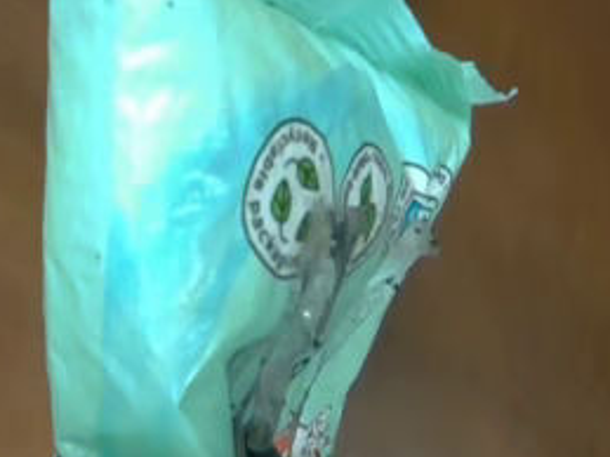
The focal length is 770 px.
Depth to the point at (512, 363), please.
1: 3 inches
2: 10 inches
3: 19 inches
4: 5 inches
2

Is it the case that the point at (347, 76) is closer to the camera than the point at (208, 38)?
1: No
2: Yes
1

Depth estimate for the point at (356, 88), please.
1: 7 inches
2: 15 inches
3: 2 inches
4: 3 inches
4

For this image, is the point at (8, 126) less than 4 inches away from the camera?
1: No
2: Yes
1

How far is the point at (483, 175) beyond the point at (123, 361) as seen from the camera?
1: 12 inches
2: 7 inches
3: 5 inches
2

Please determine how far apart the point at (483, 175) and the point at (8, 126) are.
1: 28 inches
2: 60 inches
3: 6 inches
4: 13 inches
3

